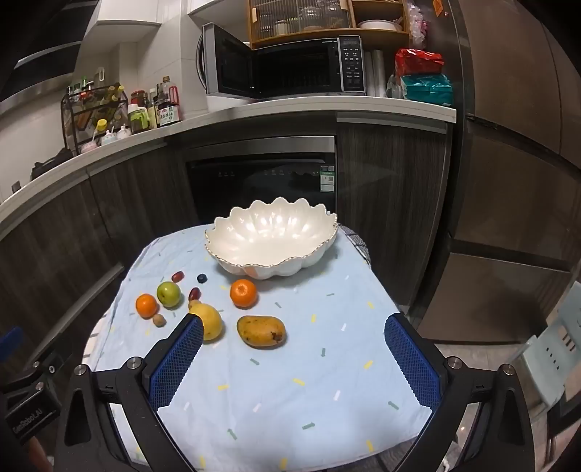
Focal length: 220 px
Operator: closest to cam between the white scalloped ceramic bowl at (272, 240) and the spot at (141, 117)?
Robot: white scalloped ceramic bowl at (272, 240)
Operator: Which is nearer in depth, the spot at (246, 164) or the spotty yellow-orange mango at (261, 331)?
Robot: spotty yellow-orange mango at (261, 331)
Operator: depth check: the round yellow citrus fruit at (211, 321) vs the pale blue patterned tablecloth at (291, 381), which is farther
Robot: round yellow citrus fruit
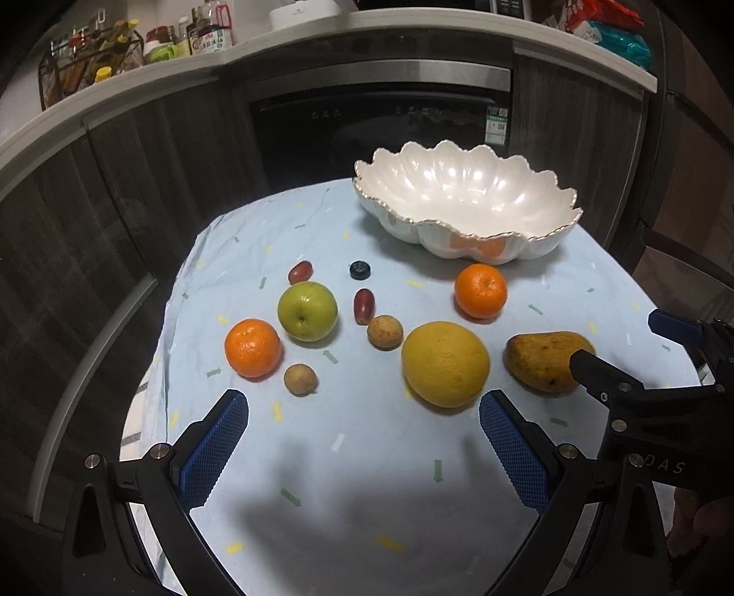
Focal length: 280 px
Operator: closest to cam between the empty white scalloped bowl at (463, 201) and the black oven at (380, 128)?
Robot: empty white scalloped bowl
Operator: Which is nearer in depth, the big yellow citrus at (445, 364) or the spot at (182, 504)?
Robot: spot at (182, 504)
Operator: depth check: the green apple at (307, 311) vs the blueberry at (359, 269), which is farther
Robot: blueberry
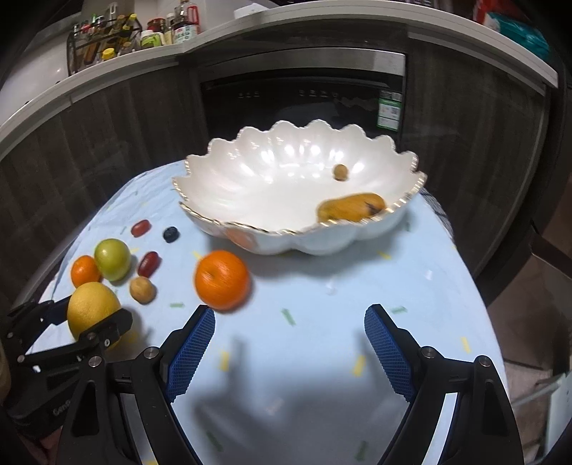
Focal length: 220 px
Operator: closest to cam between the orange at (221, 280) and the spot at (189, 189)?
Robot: orange at (221, 280)
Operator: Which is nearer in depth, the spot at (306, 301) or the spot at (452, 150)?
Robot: spot at (306, 301)
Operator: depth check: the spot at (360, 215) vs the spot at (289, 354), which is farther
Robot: spot at (360, 215)
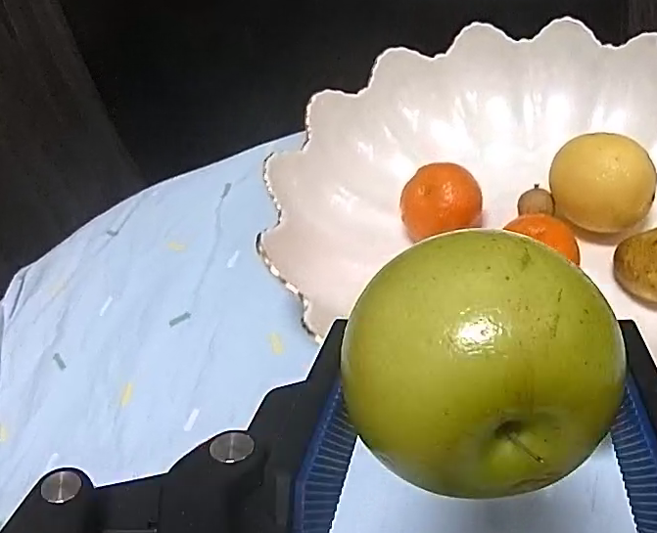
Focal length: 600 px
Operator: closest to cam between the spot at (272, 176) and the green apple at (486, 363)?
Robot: green apple at (486, 363)
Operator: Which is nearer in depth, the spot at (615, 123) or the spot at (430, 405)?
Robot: spot at (430, 405)
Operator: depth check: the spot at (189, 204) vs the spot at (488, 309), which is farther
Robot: spot at (189, 204)
